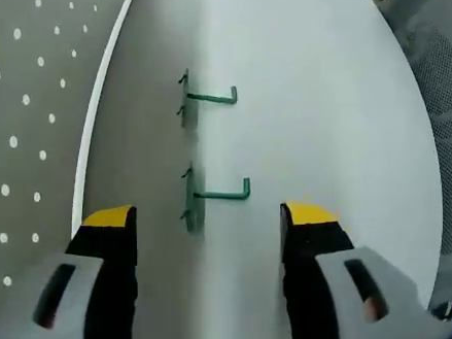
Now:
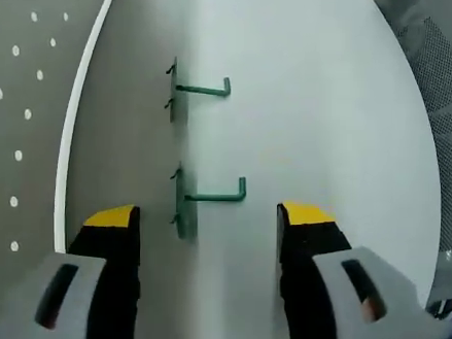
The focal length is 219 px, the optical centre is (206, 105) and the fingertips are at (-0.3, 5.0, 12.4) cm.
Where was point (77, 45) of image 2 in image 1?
[95, 57]
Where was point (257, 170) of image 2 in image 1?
[262, 171]
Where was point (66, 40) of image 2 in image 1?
[86, 52]
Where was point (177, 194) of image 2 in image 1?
[187, 192]
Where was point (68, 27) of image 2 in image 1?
[87, 39]
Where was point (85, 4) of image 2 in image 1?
[102, 17]
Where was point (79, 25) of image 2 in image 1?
[97, 37]
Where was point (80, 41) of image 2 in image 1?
[98, 53]
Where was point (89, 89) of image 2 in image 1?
[106, 97]
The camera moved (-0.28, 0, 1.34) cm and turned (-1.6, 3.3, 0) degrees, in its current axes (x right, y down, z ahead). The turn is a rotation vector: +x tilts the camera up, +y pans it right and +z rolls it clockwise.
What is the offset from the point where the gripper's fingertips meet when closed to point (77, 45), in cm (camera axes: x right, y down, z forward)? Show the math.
Same point in image 1: (95, 57)
Lens distortion: too large to triangulate
Estimated depth ≈ 14.9 cm
Right of the camera ≈ -10.4 cm
Down from the camera ≈ -4.8 cm
Offset = (right, down, depth) - fingertips = (-10.4, -4.8, 14.9) - (-0.3, 5.0, 12.4) = (-10.1, -9.8, 2.5) cm
Between the fingers? no
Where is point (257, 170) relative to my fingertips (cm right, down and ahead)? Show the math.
Same point in image 1: (262, 171)
Lens distortion: small
Without the rotation = (262, 171) rotated by (1.6, -3.3, 0) degrees = (248, 164)
Disparity in x = 248 - 257 = -9 px, too small to triangulate
Estimated depth ≈ 13.3 cm
Right of the camera ≈ 3.3 cm
Down from the camera ≈ 4.2 cm
Offset = (right, down, depth) - fingertips = (3.3, 4.2, 13.3) - (-0.3, 5.0, 12.4) = (3.6, -0.8, 0.9) cm
Between the fingers? maybe
